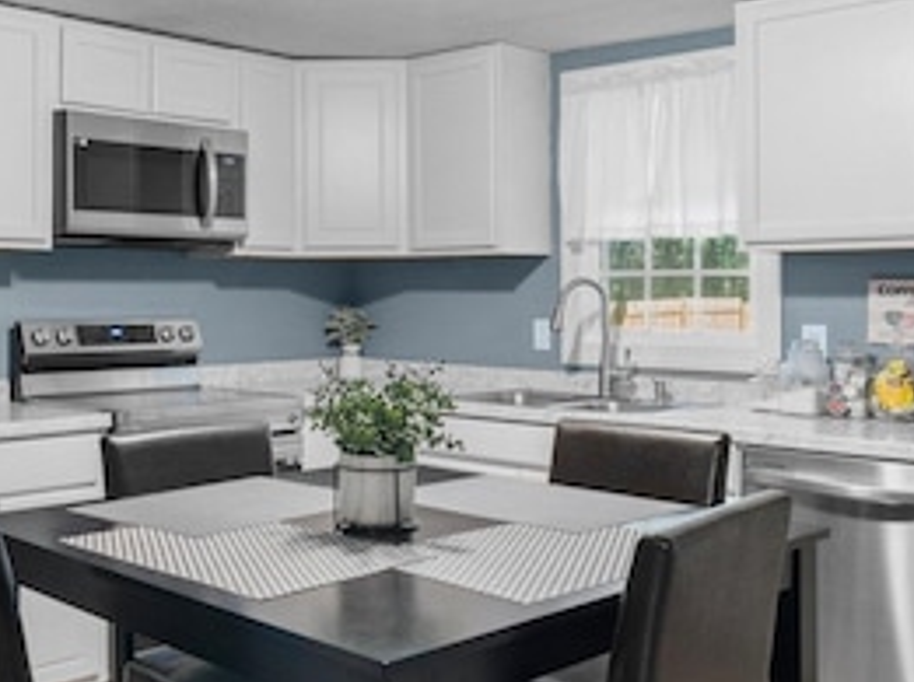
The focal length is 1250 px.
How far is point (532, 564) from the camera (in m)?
1.849
